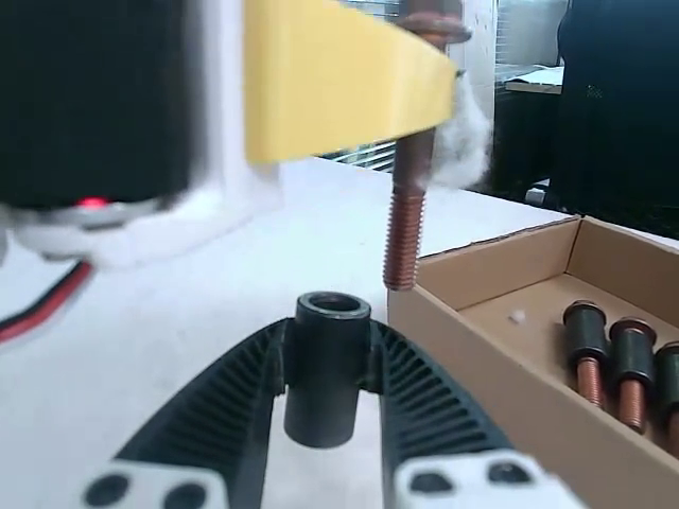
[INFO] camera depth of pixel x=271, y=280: 0.343 metres
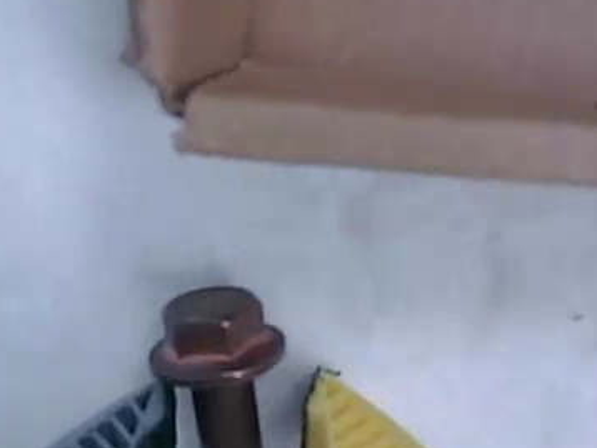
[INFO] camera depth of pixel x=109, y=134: 0.134 metres
